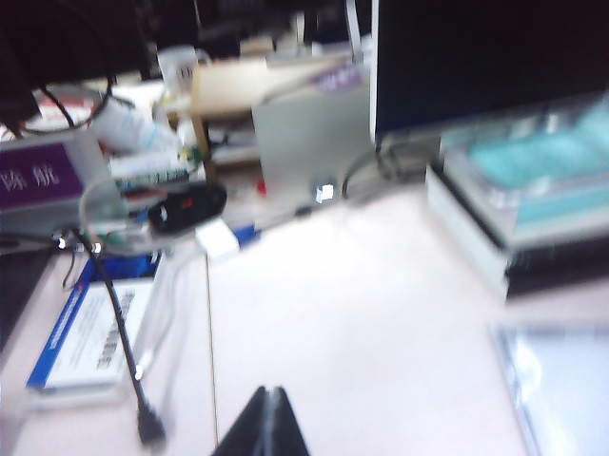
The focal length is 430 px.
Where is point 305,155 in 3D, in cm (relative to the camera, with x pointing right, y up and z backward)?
(-1.0, 10.6, -61.8)

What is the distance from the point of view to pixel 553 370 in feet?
1.348

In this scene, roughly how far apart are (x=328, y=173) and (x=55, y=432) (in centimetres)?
45.0

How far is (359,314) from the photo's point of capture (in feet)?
1.572

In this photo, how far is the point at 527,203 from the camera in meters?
0.453

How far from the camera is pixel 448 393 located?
402mm

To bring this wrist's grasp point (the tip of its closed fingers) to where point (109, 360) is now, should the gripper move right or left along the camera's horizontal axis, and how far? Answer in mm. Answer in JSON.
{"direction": "left", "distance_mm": 191}

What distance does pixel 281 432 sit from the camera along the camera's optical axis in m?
0.081

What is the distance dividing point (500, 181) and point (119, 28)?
512mm

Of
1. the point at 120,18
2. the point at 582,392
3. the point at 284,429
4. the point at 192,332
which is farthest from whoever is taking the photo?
the point at 120,18

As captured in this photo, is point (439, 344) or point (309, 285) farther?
point (309, 285)

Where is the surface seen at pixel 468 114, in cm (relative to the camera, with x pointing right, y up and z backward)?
(15.7, 11.6, -43.6)

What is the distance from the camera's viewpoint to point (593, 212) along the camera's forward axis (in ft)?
1.547

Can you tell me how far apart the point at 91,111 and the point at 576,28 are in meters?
0.593

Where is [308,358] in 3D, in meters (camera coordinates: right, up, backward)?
(-0.004, -0.132, -0.441)

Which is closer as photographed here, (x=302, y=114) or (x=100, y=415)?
(x=100, y=415)

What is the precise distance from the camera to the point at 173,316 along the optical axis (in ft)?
1.627

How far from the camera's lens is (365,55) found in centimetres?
65.6

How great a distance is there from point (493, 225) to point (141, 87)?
85.9 centimetres

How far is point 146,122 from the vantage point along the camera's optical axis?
26.15 inches

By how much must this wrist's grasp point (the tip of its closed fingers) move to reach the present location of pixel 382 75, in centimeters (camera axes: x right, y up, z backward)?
(7.2, 17.8, -29.9)

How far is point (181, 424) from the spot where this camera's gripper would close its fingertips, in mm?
351

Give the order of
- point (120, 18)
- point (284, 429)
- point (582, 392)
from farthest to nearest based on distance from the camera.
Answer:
point (120, 18) → point (582, 392) → point (284, 429)

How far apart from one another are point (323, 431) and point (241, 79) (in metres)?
0.534

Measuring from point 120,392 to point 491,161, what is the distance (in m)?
0.478

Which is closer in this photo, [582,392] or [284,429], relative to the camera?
[284,429]

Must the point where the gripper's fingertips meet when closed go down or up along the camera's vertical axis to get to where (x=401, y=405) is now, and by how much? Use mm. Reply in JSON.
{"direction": "down", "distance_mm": 123}
